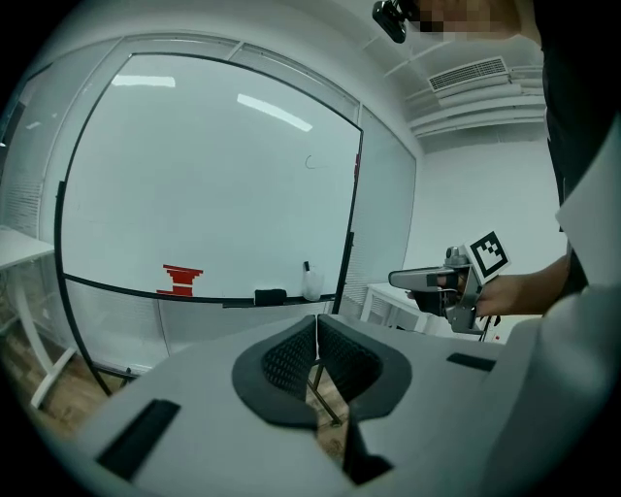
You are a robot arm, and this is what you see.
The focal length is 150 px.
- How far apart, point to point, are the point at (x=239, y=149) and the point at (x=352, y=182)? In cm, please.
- 51.7cm or so.
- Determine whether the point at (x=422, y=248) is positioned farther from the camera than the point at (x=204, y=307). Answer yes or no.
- Yes.
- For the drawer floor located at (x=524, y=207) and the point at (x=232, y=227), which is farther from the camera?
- I can't tell, because I don't see any drawer floor.
